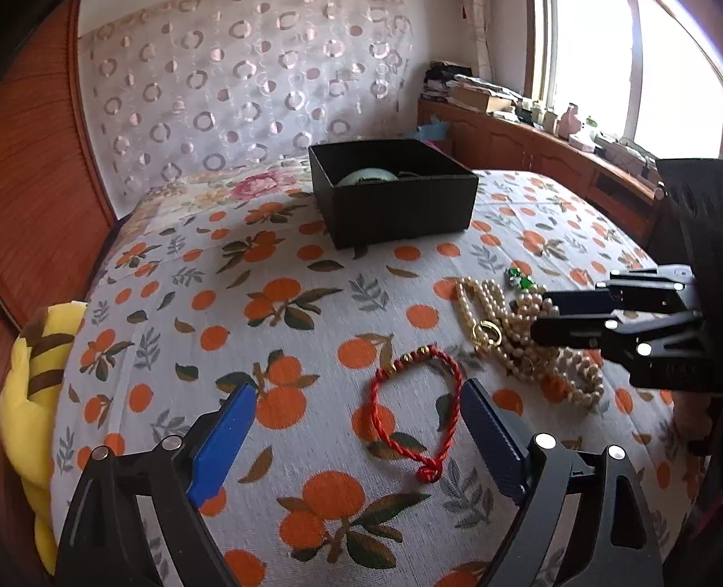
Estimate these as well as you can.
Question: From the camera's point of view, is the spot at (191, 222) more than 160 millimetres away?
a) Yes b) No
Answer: a

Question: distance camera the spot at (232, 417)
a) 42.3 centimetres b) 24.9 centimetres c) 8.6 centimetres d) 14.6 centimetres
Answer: c

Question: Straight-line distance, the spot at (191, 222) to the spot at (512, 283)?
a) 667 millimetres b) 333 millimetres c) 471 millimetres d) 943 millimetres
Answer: b

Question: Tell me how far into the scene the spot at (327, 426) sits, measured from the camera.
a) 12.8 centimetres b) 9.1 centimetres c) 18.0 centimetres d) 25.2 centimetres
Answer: a

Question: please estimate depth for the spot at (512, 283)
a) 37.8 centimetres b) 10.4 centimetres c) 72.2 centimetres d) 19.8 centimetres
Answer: d

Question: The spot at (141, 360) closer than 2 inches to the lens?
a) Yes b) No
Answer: b

